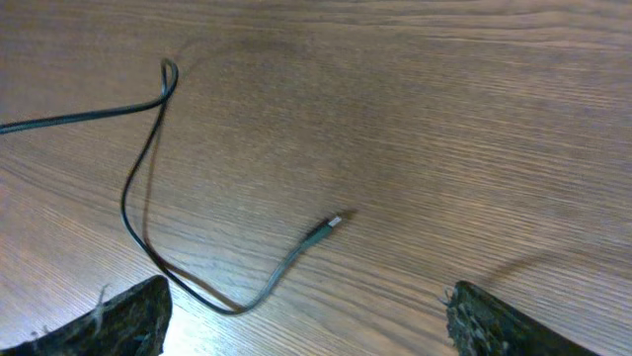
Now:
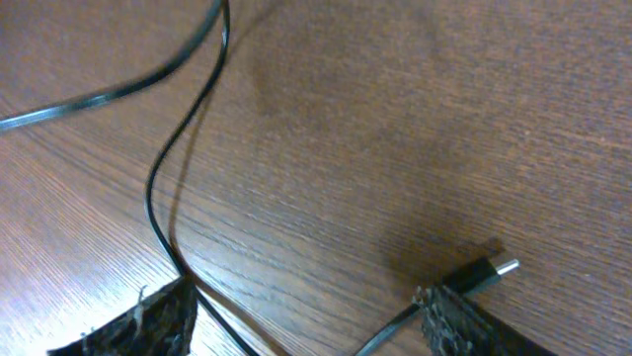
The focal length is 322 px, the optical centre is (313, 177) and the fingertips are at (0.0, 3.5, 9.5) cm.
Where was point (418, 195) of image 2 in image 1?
[291, 186]
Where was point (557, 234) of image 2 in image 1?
[363, 198]
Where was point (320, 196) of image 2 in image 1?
[236, 194]
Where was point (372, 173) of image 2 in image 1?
[264, 175]
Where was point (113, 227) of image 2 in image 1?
[101, 238]
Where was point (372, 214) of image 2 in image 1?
[267, 201]
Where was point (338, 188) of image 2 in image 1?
[246, 188]
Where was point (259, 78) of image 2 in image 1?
[190, 118]
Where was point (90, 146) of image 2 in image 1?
[75, 181]
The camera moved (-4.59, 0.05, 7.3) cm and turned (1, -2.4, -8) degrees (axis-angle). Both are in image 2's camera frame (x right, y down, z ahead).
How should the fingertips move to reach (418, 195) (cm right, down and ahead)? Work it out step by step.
In image 1: (291, 186)
Lens distortion: small
Without the rotation = (291, 186) rotated by (-1, 2.4, 8) degrees = (303, 189)
Shift in x = 303 - 418 = -115 px
Pixels from centre = 303 - 313 = -10 px
Depth = (focal length · move right - pixels from centre · move ahead) / shift = (322 · (-4.59) - (-10) · 7.3) / (-115) = (-1477.98 - (-73)) / (-115) = -1404.98 / (-115) = 12.2 cm
Right of the camera = (x - centre x) · depth / focal length = (418 - 313) · 12.2 / 322 = 4.0 cm
Down from the camera = (y - centre y) · depth / focal length = (195 - 177) · 12.2 / 322 = 0.7 cm
From the fingertips = (right, down, depth) - fingertips = (4.0, 0.7, 12.2) - (0.0, 3.5, 9.5) = (4.0, -2.8, 2.7) cm
Would closing now pinch that exact spot? no
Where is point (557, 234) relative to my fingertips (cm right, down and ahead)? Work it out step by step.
In image 1: (363, 198)
Lens distortion: small
Without the rotation = (363, 198) rotated by (-1, 2.4, 8) degrees = (373, 212)
Shift in x = 373 - 557 = -184 px
Pixels from centre = 373 - 313 = 60 px
Depth = (focal length · move right - pixels from centre · move ahead) / shift = (322 · (-4.59) - 60 · 7.3) / (-184) = (-1477.98 - 438) / (-184) = -1915.98 / (-184) = 10.4 cm
Right of the camera = (x - centre x) · depth / focal length = (557 - 313) · 10.4 / 322 = 7.9 cm
Down from the camera = (y - centre y) · depth / focal length = (234 - 177) · 10.4 / 322 = 1.8 cm
From the fingertips = (right, down, depth) - fingertips = (7.9, 1.8, 10.4) - (0.0, 3.5, 9.5) = (7.9, -1.7, 0.9) cm
Would closing now pinch that exact spot? no
